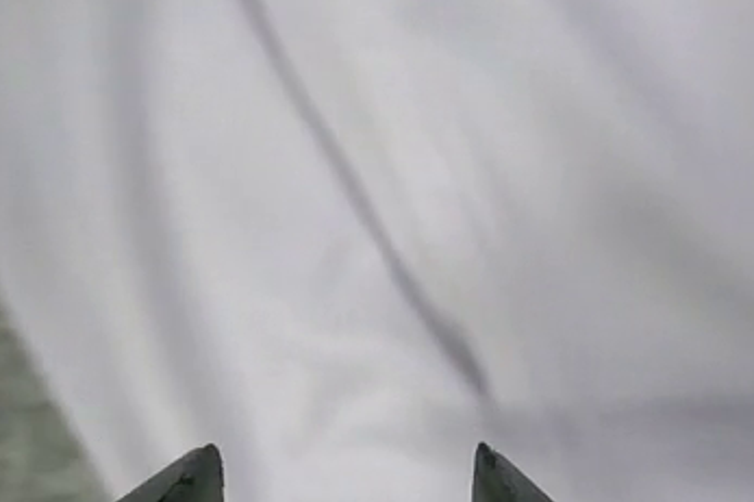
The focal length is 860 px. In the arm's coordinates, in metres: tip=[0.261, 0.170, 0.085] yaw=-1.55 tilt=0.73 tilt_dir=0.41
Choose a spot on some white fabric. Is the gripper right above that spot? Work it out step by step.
White fabric: at (353, 164)
Where the gripper would land: (447, 384)
Error right in the picture ~ -0.024 m
Error up in the picture ~ 0.054 m
Picture right, in the arm's axes = (cos(yaw), sin(yaw)) = (cos(-1.55), sin(-1.55)) = (0.021, -1.000)
Picture up, in the arm's axes = (-sin(yaw), cos(yaw)) = (1.000, 0.021)
Move = error right * picture right + error up * picture up = -0.024 * (0.021, -1.000) + 0.054 * (1.000, 0.021) = (0.053, 0.025) m
New position = tip + move = (0.261, 0.170) + (0.053, 0.025) = (0.314, 0.195) m
Length of the move = sqrt(0.053**2 + 0.025**2) = 0.059 m
Lined up (within 0.02 m)? 0.059 >= 0.02, so no
